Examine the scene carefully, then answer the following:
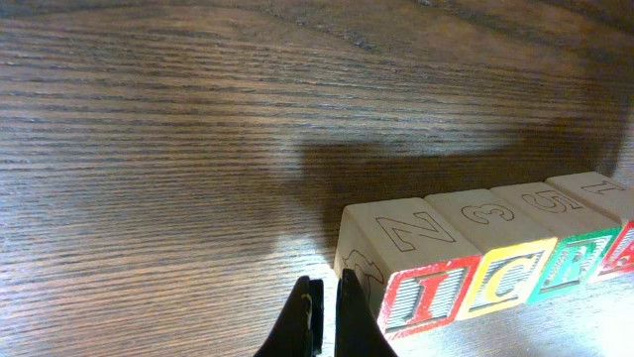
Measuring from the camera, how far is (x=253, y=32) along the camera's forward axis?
0.235ft

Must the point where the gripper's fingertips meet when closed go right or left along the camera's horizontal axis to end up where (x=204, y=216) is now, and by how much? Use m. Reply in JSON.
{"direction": "left", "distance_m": 0.030}

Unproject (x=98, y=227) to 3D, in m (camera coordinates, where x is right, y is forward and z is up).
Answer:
(-0.056, 0.081, -0.012)

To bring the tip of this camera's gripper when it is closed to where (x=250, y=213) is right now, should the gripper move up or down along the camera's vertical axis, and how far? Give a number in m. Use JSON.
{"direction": "up", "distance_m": 0.024}

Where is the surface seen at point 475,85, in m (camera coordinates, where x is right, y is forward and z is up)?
(0.049, 0.098, 0.029)

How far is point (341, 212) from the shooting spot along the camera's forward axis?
0.10 metres

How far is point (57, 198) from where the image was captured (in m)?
0.07

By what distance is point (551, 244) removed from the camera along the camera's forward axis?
3.87 inches

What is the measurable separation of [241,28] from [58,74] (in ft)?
0.12

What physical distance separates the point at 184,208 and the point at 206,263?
0.068 ft

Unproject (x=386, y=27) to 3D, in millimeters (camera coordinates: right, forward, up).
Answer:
(18, 81, 38)

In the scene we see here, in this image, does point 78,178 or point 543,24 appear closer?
point 78,178

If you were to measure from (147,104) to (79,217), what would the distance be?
3.4 cm

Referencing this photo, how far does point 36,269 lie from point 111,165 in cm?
3.6

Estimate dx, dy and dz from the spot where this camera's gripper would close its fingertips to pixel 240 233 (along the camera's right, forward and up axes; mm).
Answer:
(-22, 1, 17)

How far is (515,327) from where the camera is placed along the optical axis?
200 millimetres

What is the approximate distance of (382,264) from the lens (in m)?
0.08

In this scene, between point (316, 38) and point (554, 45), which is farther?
point (554, 45)

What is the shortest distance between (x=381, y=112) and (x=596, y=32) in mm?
79

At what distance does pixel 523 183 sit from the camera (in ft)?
0.41

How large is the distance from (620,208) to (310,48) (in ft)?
0.40

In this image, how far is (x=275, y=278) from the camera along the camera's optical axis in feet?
0.36

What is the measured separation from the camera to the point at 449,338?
0.581ft

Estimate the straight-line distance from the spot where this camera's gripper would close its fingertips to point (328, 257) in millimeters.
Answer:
19

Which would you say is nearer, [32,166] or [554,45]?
[32,166]
